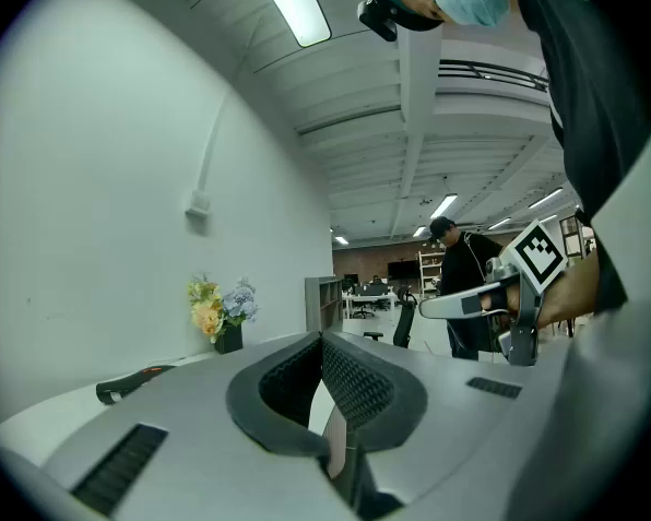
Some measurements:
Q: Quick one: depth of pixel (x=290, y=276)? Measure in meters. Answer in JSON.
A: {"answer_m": 1.296}
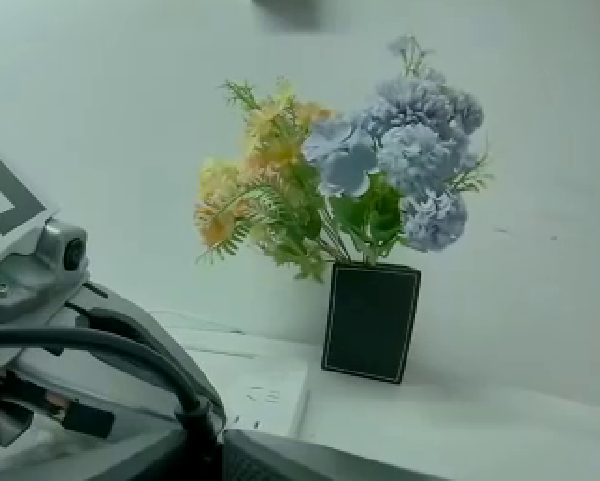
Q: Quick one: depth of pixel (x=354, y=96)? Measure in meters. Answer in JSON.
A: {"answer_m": 0.427}
